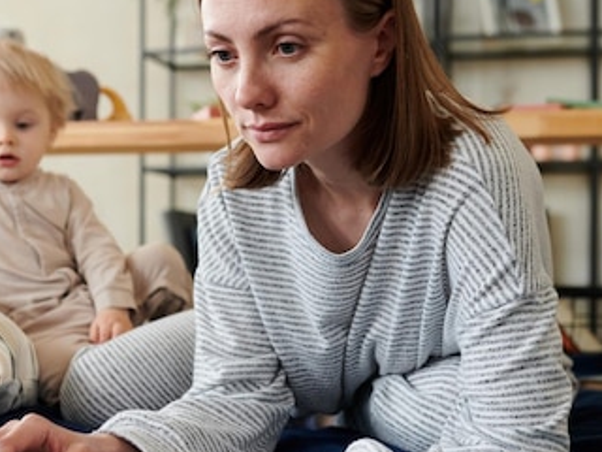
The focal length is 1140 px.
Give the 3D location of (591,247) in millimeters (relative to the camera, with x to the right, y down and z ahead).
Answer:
(1026, 77, 4116)

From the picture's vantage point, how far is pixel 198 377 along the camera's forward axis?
3.98 ft

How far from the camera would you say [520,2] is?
161 inches

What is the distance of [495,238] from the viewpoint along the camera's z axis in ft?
3.36

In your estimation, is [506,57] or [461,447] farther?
[506,57]

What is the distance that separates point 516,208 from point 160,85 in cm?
348

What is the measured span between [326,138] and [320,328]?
25 centimetres

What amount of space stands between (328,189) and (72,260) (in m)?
0.80

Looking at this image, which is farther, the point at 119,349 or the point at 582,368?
the point at 582,368

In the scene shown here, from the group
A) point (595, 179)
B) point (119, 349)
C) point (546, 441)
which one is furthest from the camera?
point (595, 179)

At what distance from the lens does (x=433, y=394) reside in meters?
1.18

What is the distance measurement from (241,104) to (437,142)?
0.69ft

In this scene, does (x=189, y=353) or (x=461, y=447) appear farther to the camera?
(x=189, y=353)

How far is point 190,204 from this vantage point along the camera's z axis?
440 centimetres

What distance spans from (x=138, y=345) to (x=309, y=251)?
39 cm

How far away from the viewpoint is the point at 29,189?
6.15 ft

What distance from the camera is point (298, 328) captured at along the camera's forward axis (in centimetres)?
119

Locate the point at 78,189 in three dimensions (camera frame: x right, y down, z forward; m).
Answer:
(-0.38, -0.06, 1.93)

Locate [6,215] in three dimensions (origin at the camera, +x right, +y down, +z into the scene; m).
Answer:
(-0.48, -0.02, 1.85)

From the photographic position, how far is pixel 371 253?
1.13 meters

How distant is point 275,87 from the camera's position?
0.98m

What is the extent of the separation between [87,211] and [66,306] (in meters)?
0.21

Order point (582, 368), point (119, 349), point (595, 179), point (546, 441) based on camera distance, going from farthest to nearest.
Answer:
point (595, 179) → point (582, 368) → point (119, 349) → point (546, 441)
